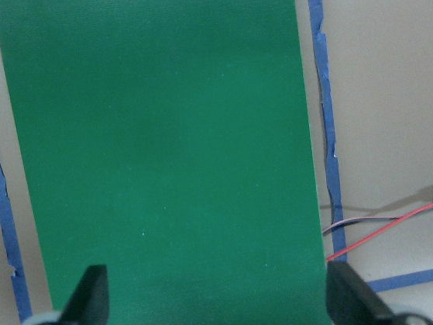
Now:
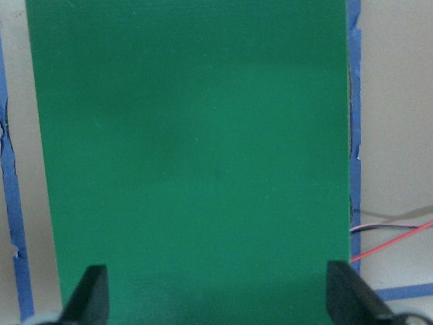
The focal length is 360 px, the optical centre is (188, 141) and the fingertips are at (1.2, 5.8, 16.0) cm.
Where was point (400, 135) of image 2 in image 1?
[373, 131]
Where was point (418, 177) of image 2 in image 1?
[395, 170]
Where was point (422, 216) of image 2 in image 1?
[401, 207]
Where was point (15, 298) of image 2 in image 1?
[16, 317]
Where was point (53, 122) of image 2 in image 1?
[31, 135]
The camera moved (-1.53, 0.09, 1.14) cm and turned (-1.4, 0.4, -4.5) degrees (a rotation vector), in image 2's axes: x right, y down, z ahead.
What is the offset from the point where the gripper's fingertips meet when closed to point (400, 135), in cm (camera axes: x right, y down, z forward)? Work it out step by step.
In image 1: (373, 131)
Lens distortion: small
With the camera's turn undone = (373, 131) rotated by (1.4, -0.4, 4.5) degrees = (370, 137)
Parallax in x = 370 - 400 = -30 px
Pixels from centre = 370 - 188 = 182 px
Depth = (focal length * move right - pixels from centre * move ahead) / parallax = (360 * (-1.53) - 182 * 1.14) / (-30) = (-550.8 - 207.48) / (-30) = -758.28 / (-30) = 25.3 cm
Right of the camera = (x - centre x) * depth / focal length = (400 - 188) * 25.3 / 360 = 14.9 cm
Down from the camera = (y - centre y) * depth / focal length = (135 - 141) * 25.3 / 360 = -0.4 cm
From the fingertips = (right, down, depth) - fingertips = (14.9, -0.4, 25.3) - (1.2, 5.8, 16.0) = (13.7, -6.2, 9.3) cm
Would the fingertips close on that exact spot? no
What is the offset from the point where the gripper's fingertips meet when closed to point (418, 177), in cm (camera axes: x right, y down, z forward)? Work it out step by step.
In image 1: (395, 170)
Lens distortion: small
With the camera's turn undone = (395, 170) rotated by (1.4, -0.4, 4.5) degrees = (389, 177)
Parallax in x = 389 - 418 = -29 px
Pixels from centre = 389 - 188 = 201 px
Depth = (focal length * move right - pixels from centre * move ahead) / parallax = (360 * (-1.53) - 201 * 1.14) / (-29) = (-550.8 - 229.14) / (-29) = -779.94 / (-29) = 26.9 cm
Right of the camera = (x - centre x) * depth / focal length = (418 - 188) * 26.9 / 360 = 17.2 cm
Down from the camera = (y - centre y) * depth / focal length = (177 - 141) * 26.9 / 360 = 2.7 cm
From the fingertips = (right, down, depth) - fingertips = (17.2, 2.7, 26.9) - (1.2, 5.8, 16.0) = (16.0, -3.1, 10.9) cm
Would the fingertips close on that exact spot? no
